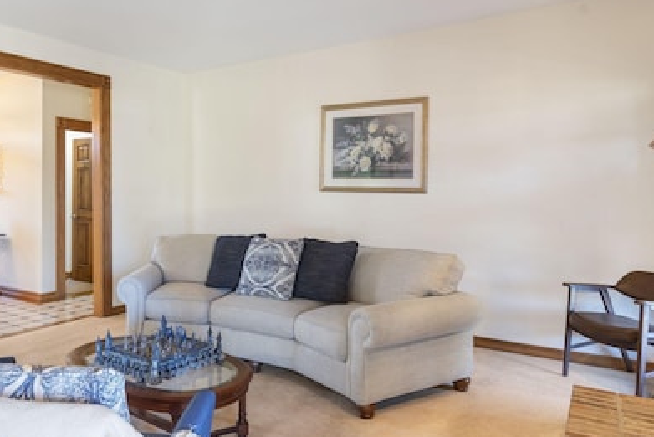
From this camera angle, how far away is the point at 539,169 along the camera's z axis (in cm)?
404

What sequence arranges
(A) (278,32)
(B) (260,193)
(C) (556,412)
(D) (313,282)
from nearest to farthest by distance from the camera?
1. (C) (556,412)
2. (D) (313,282)
3. (A) (278,32)
4. (B) (260,193)

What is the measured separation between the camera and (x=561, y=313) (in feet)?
13.1

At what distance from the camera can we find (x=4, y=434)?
0.99 m

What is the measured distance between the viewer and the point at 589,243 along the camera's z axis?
3.89m

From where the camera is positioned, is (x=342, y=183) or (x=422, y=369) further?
(x=342, y=183)

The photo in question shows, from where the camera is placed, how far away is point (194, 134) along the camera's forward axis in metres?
5.71

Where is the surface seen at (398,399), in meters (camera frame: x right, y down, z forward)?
(0.41, 1.08, 3.17)

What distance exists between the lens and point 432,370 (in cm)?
313

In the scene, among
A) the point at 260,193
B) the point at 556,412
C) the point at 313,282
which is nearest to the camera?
the point at 556,412

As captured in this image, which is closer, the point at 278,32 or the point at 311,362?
the point at 311,362

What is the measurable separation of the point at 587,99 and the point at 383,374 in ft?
8.14

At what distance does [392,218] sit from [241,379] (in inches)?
101

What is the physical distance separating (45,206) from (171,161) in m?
1.54

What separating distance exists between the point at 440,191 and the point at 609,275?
130 cm

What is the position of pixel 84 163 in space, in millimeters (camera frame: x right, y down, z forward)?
(-3423, -778, 6810)

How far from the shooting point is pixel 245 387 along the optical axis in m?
2.32

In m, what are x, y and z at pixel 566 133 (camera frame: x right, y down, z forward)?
(1.70, -0.62, 3.94)

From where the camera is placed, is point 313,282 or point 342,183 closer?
point 313,282

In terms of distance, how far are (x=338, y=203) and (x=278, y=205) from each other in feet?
2.24

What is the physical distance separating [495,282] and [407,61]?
6.46 ft

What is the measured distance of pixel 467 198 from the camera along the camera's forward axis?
429 centimetres

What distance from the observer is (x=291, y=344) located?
10.8 ft
